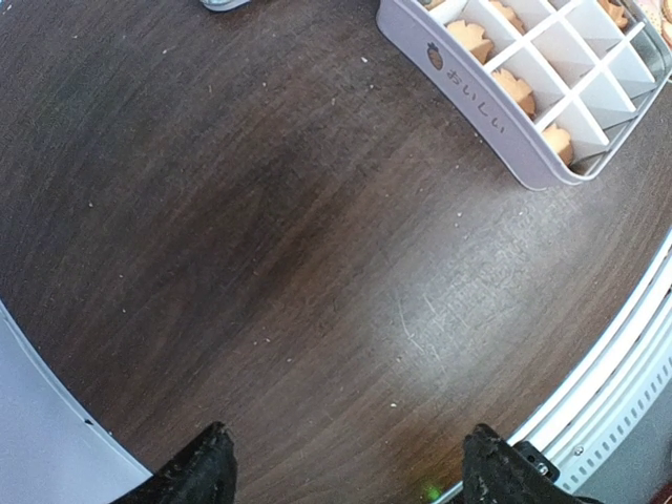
- gripper advance to level with the golden cookie at x=467, y=34: 16.9 cm
- the golden cookie at x=467, y=34 up/down from approach axis (gripper frame): 14.5 cm up
